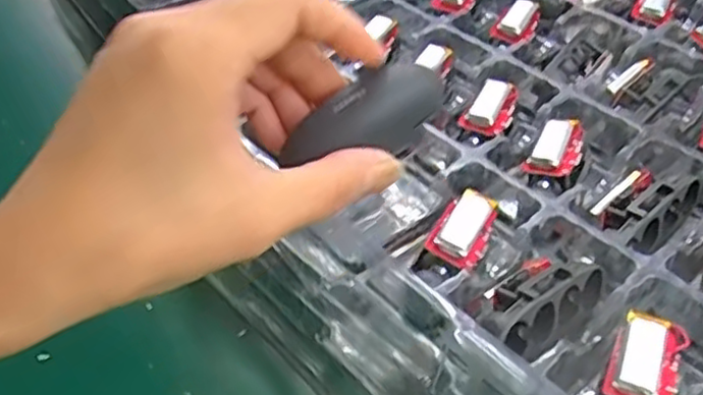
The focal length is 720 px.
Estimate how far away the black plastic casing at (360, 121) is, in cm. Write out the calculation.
Edge pixels: (279, 165), (442, 80)
Real span ≈ 6.6 cm
Span in pixels = √((442 − 279)² + (165 − 80)²) = 184 px
Distance from the camera = focal length × real span / span in pixels = 720 × 6.6 / 184 = 25.8 cm
